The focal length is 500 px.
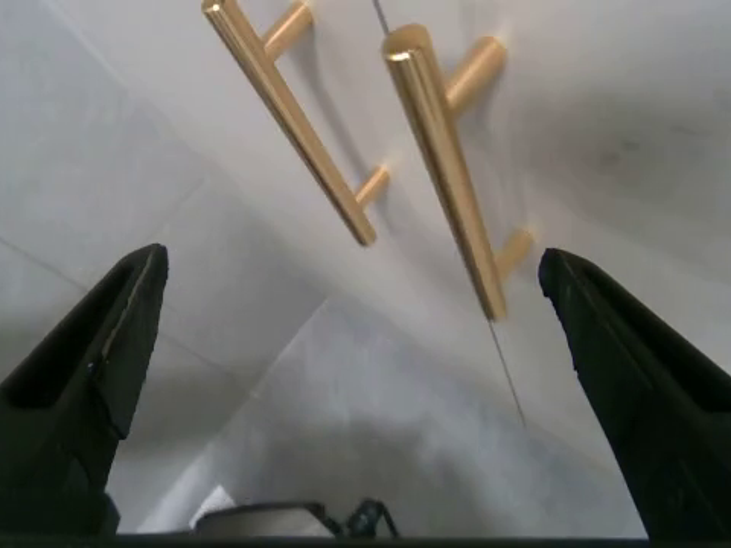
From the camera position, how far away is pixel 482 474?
2.327 feet

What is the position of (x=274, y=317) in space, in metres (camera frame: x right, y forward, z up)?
(-0.156, 0.838, -0.074)

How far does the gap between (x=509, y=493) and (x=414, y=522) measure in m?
0.14

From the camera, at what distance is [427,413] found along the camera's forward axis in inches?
30.27

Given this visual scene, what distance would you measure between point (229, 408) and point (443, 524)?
405 mm

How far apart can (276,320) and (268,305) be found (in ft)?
0.15

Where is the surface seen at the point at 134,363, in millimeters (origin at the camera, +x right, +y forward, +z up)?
(-49, 101, -19)

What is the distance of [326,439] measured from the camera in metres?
0.81

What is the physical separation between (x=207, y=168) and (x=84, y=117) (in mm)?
155

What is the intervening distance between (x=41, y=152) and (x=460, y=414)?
25.01 inches

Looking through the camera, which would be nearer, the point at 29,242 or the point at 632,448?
the point at 632,448

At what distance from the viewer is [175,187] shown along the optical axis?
0.59 m

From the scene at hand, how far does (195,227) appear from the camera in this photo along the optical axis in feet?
2.10

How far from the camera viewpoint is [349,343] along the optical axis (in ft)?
2.84

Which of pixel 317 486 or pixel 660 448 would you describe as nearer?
pixel 660 448

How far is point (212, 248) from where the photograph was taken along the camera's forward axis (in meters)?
0.67

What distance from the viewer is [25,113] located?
1.449 ft

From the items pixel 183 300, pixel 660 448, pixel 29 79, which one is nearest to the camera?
pixel 660 448

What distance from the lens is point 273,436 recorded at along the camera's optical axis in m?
0.84

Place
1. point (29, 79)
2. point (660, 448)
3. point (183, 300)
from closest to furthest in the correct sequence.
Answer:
point (660, 448) < point (29, 79) < point (183, 300)

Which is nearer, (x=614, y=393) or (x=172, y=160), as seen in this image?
(x=614, y=393)

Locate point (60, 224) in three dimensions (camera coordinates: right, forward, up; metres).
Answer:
(-0.336, 0.515, 0.054)

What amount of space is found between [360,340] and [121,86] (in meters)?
0.54
